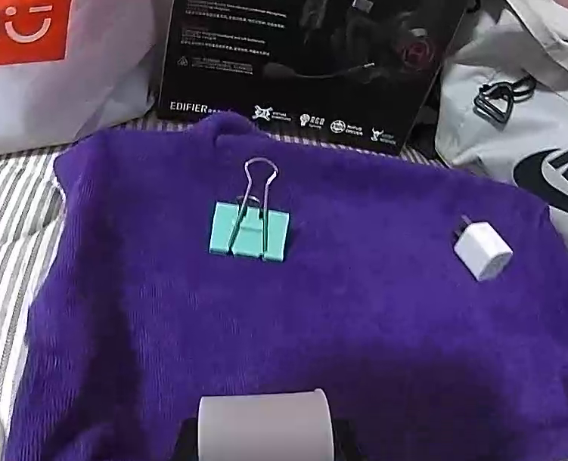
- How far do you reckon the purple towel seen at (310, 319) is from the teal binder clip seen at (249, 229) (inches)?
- 2.3 inches
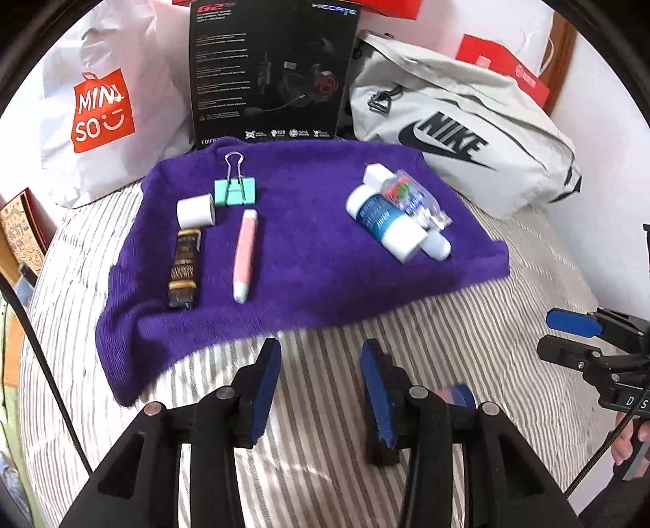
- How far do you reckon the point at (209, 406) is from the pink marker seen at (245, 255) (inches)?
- 5.2 inches
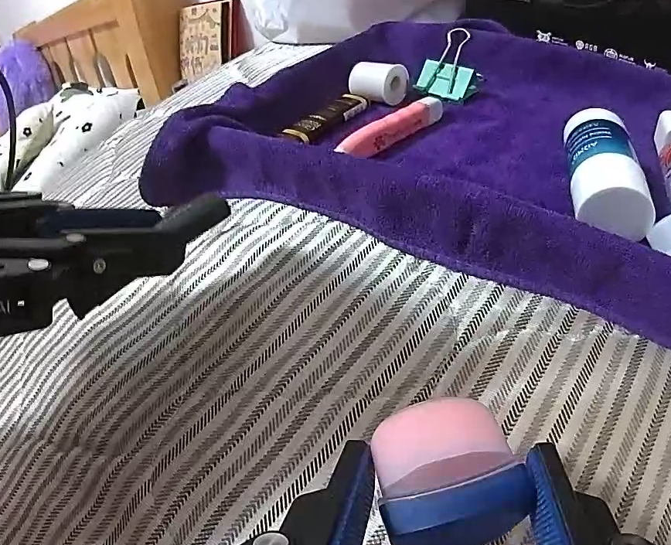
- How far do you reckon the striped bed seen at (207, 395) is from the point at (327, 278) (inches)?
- 2.9 inches
